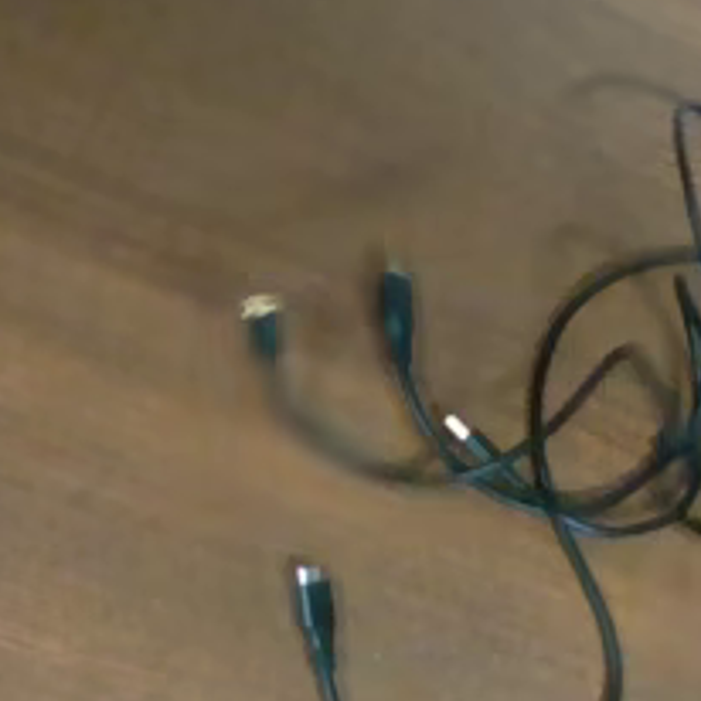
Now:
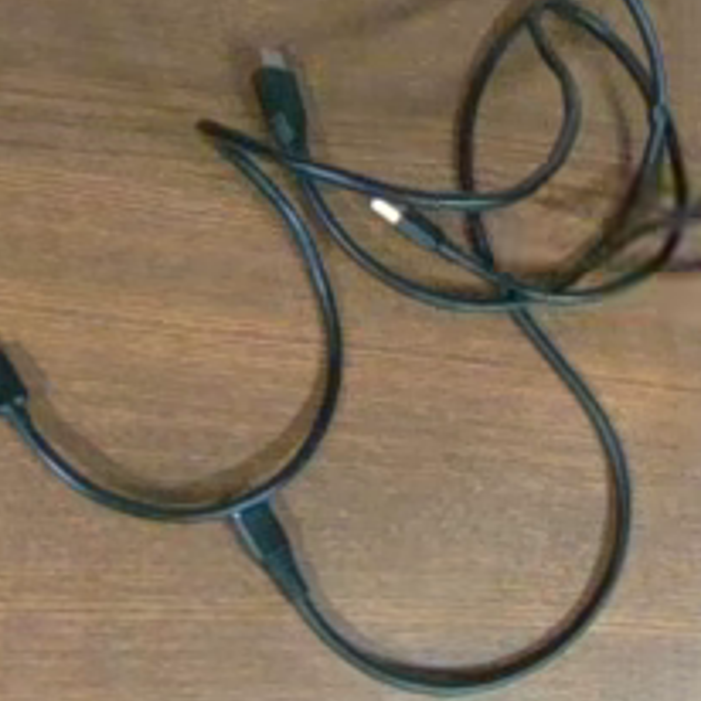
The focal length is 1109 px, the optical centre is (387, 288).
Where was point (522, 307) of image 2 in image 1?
[563, 519]
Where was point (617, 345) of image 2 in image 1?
[638, 571]
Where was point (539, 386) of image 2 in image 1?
[564, 590]
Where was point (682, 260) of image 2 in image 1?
out of view
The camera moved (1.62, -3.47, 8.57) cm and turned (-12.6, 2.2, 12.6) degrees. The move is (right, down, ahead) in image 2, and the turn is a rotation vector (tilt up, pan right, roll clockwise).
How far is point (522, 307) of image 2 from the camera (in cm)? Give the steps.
Same point in image 1: (563, 519)
Lens distortion: small
Without the rotation = (563, 519) rotated by (12.6, -2.2, -12.6) degrees = (536, 235)
Shift in y = 235 - 307 = -72 px
Pixels from centre = 235 - 288 = -53 px
Depth = (focal length * move down - pixels from centre * move ahead) / shift = (1109 * (-3.47) - (-53) * 8.57) / (-72) = (-3848.23 - (-454.21)) / (-72) = -3394.02 / (-72) = 47.1 cm
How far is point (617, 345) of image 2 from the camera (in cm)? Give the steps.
Same point in image 1: (638, 571)
Lens distortion: small
Without the rotation = (638, 571) rotated by (12.6, -2.2, -12.6) degrees = (615, 268)
Shift in y = 268 - 345 = -77 px
Pixels from centre = 268 - 288 = -20 px
Depth = (focal length * move down - pixels from centre * move ahead) / shift = (1109 * (-3.47) - (-20) * 8.57) / (-77) = (-3848.23 - (-171.4)) / (-77) = -3676.83 / (-77) = 47.8 cm
